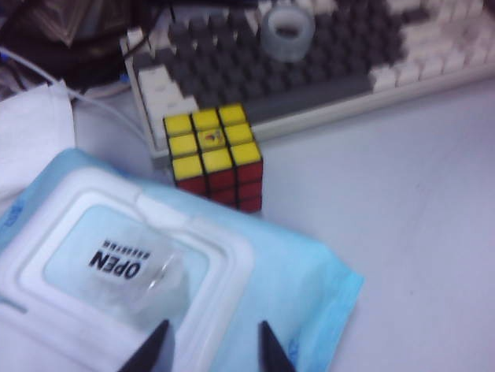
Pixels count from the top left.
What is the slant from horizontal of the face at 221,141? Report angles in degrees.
3
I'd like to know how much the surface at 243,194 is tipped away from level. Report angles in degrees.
88
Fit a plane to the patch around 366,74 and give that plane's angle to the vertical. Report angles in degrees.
72
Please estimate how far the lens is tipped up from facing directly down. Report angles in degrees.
35
